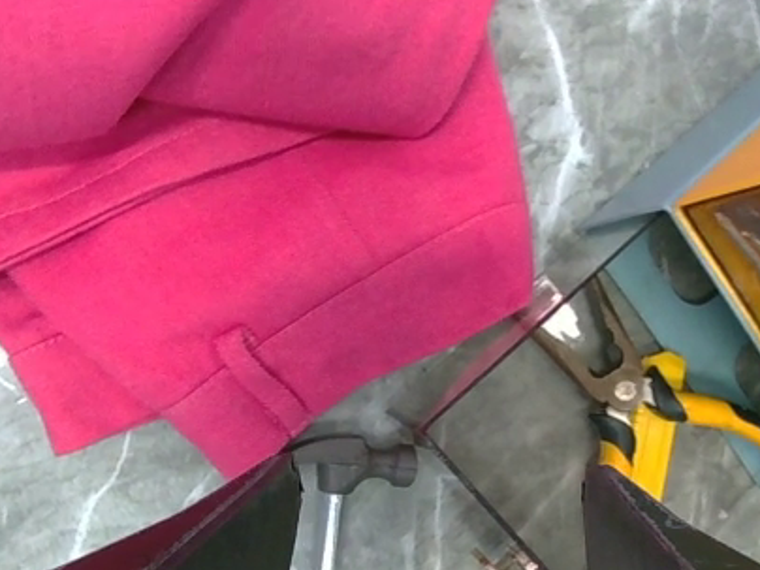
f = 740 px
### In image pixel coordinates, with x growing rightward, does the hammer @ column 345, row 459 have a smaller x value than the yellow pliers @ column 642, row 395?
yes

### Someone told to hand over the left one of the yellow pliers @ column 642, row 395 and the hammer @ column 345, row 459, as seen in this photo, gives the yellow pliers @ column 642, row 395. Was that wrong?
yes

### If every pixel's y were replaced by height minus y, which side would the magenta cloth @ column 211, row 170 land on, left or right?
left

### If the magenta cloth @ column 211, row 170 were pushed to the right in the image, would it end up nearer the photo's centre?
yes

